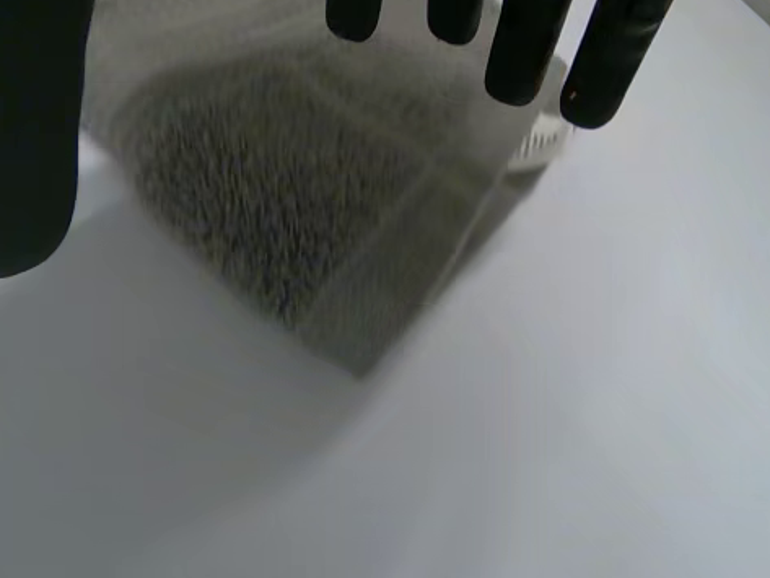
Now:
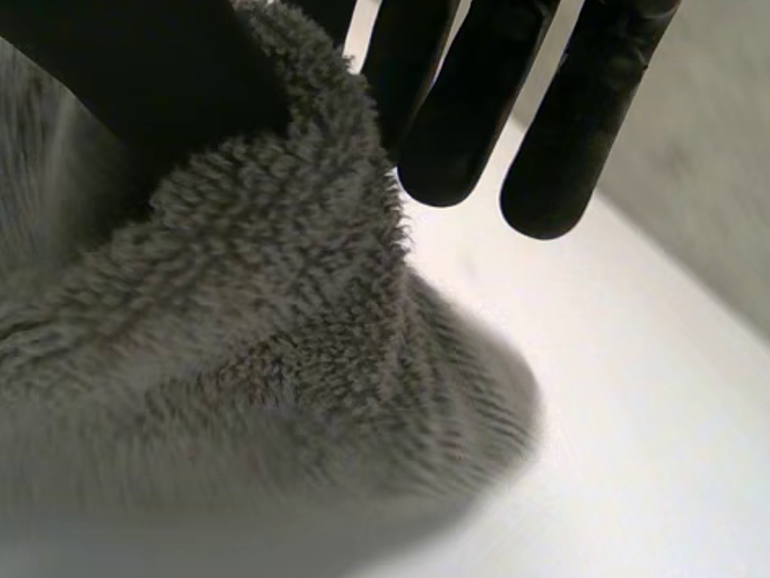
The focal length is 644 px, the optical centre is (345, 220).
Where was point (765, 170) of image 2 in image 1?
out of view
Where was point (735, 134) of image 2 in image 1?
out of view
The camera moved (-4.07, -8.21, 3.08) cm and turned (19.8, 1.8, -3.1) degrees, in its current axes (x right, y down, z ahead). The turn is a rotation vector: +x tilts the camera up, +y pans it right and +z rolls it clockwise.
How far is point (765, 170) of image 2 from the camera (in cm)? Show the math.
Same point in image 1: out of view, so can't triangulate
Depth by eye ≈ 56.7 cm
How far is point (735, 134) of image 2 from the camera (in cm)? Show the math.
Same point in image 1: out of view, so can't triangulate
Depth by eye ≈ 57.7 cm
